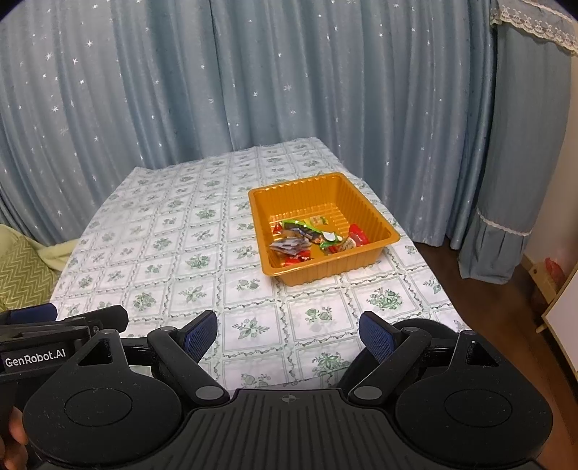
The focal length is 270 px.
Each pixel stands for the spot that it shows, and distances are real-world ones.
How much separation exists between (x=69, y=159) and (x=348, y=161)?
1268 millimetres

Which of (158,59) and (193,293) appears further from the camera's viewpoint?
(158,59)

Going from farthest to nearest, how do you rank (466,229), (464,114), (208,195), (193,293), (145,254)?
(466,229) > (464,114) > (208,195) > (145,254) > (193,293)

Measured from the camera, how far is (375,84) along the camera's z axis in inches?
35.31

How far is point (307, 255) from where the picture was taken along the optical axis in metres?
0.464

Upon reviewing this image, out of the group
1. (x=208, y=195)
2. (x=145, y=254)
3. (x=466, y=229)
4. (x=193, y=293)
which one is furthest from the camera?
(x=466, y=229)

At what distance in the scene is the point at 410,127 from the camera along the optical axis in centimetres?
108.5

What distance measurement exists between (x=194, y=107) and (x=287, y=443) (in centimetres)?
105.1

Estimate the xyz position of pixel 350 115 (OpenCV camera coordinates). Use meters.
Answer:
(0.265, -0.573, 1.030)

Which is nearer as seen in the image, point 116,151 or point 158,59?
point 158,59

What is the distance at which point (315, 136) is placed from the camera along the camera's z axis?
1.015 m

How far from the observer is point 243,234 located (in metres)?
0.555

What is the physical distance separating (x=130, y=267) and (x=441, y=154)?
4.582 ft

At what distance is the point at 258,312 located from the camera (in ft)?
1.310

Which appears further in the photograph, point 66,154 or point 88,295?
point 66,154

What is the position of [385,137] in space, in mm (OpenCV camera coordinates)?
(410, -474, 1014)

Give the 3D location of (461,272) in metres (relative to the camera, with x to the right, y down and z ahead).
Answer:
(0.997, 0.125, 1.322)

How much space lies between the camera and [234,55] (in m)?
0.777

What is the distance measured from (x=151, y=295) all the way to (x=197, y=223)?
223 millimetres

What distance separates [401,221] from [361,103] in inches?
29.42

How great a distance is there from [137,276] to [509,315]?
1636 millimetres

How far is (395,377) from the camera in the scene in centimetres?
6.2

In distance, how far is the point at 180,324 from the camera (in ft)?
1.290
